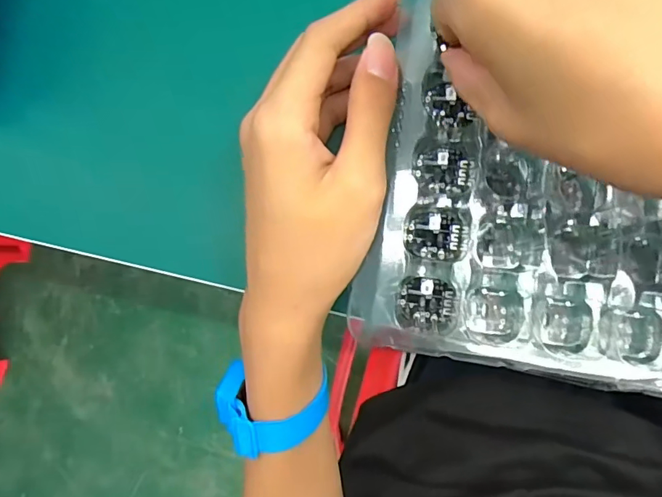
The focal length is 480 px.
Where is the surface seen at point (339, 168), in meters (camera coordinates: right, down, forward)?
(0.004, -0.033, 0.197)

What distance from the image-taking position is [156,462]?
3.023 feet

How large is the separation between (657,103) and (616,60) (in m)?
0.015

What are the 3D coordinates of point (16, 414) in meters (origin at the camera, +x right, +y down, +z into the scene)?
(-0.613, 0.323, 0.926)

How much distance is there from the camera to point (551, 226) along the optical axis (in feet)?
0.754

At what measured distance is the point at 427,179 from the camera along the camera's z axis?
231mm

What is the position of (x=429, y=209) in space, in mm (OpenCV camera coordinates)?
(48, -19, 230)

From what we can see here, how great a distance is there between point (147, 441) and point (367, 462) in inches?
29.20

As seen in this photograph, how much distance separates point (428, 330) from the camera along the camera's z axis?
0.226 meters

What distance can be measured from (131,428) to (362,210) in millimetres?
951

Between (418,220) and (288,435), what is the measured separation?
0.410 feet

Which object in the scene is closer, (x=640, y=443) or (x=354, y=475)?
(x=640, y=443)

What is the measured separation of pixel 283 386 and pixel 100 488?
2.969 feet

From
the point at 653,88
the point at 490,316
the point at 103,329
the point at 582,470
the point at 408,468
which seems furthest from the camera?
the point at 103,329

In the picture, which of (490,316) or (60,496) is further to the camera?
(60,496)

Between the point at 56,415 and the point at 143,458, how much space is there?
225 millimetres

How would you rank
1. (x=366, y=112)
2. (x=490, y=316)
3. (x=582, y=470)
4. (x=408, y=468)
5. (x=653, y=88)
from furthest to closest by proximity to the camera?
(x=408, y=468), (x=582, y=470), (x=490, y=316), (x=366, y=112), (x=653, y=88)

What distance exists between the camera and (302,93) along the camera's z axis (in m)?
0.195

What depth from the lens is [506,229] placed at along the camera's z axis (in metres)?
0.230

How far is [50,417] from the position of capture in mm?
973

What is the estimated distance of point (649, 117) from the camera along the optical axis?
0.123 m

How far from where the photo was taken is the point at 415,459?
13.60 inches

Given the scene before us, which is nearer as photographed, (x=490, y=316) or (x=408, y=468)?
(x=490, y=316)
